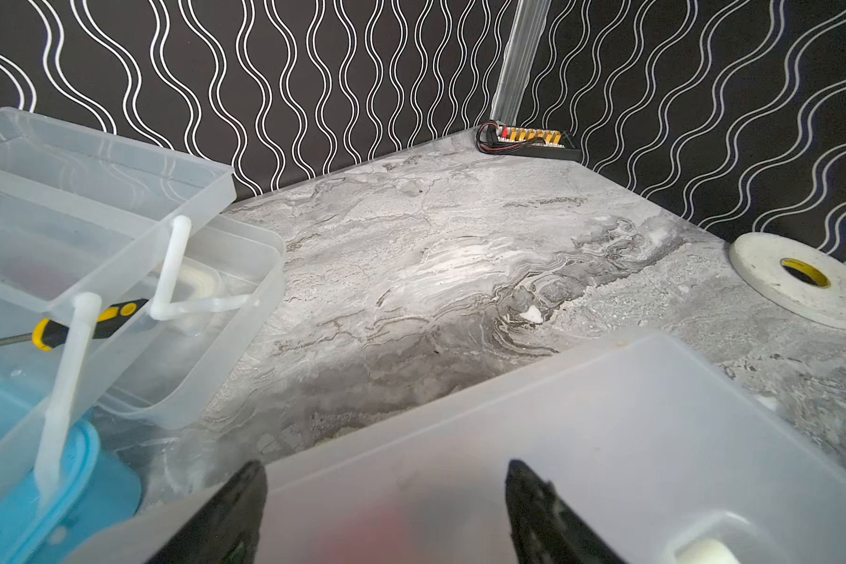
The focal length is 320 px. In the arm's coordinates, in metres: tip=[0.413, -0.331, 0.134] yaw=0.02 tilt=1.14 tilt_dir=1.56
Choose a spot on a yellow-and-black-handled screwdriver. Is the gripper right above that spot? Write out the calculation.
Yellow-and-black-handled screwdriver: at (48, 335)
Going straight down, the gripper lands at: (377, 492)
Gap right in the picture ≈ -0.183 m
Gap up in the picture ≈ 0.061 m
Picture right, in the arm's axes = (cos(yaw), sin(yaw)) = (cos(0.02), sin(0.02)) = (1.000, 0.020)
Picture up, in the arm's axes = (-sin(yaw), cos(yaw)) = (-0.020, 1.000)
Move = gap right × picture right + gap up × picture up = -0.183 × (1.000, 0.020) + 0.061 × (-0.020, 1.000) = (-0.184, 0.057) m
Goal = tip + move = (0.413, -0.331) + (-0.184, 0.057) = (0.229, -0.274) m
Distance to move = √((-0.184)² + 0.057²) = 0.193 m
Lined up (within 0.02 m)? 0.193 ≥ 0.02, so no
